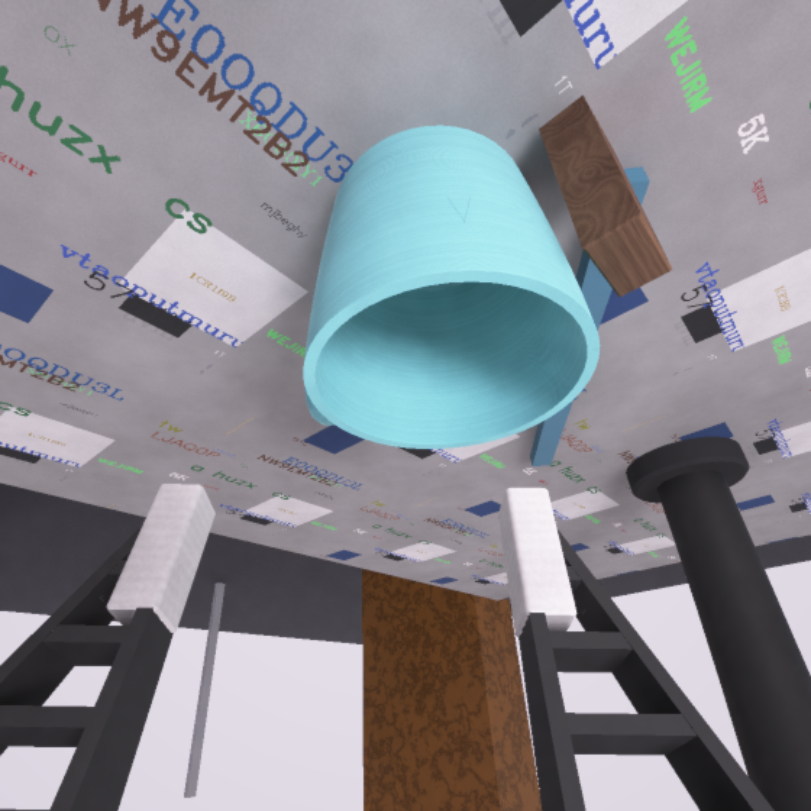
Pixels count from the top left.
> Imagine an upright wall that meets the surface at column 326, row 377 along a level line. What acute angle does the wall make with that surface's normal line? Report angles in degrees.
87 degrees
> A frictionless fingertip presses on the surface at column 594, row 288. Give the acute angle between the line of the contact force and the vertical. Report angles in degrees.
0 degrees
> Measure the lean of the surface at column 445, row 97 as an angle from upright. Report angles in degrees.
90 degrees
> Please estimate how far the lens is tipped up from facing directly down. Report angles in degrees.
57 degrees
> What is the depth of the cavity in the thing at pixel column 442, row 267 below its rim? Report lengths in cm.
7.9 cm
